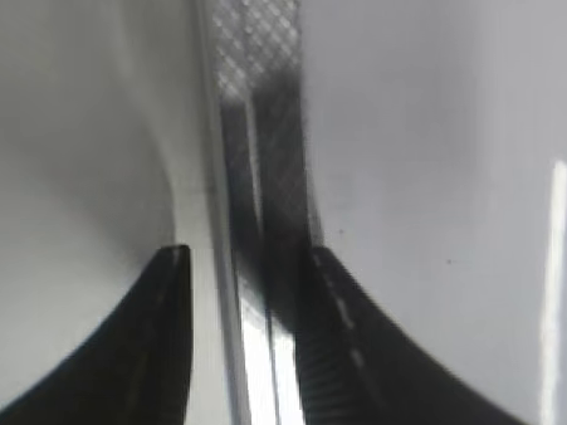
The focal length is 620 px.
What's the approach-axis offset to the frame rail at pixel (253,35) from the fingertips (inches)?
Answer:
0.3 inches
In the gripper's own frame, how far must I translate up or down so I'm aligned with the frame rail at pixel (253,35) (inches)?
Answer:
up: 2.1 inches
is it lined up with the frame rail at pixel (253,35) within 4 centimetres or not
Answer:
no
